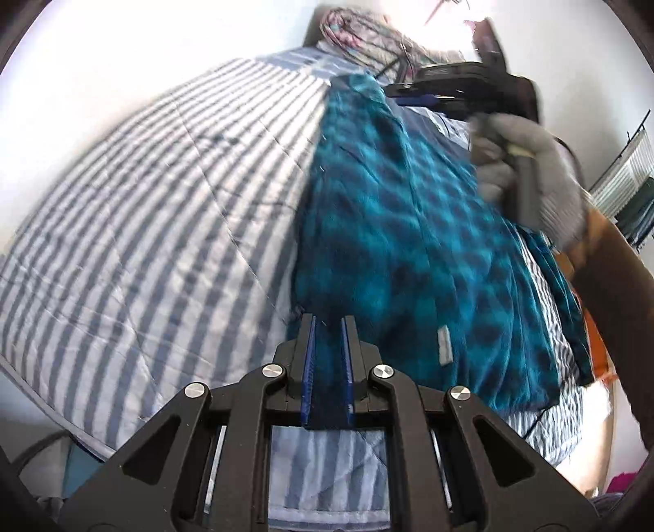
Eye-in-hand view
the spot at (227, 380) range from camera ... 14.6 cm
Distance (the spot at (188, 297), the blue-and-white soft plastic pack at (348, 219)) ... not in the image
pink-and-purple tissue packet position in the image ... not in view
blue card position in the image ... blue card not found
